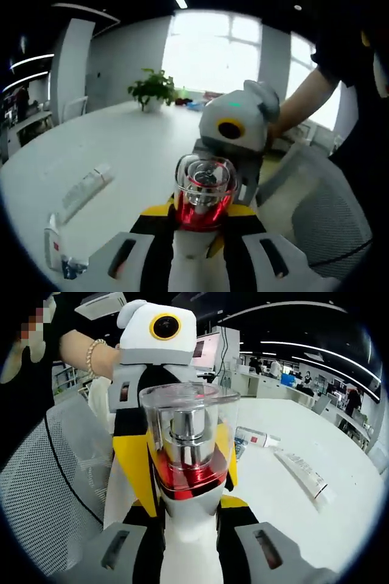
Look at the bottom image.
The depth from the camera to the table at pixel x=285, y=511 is 143 mm.
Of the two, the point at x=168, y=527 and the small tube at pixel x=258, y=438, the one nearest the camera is the point at x=168, y=527.
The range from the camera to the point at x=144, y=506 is 75 mm.
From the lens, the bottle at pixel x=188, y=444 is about 57 mm away.
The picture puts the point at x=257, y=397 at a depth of 2741 mm.
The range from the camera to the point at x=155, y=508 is 77 mm.
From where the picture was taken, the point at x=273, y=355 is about 4018 mm away.
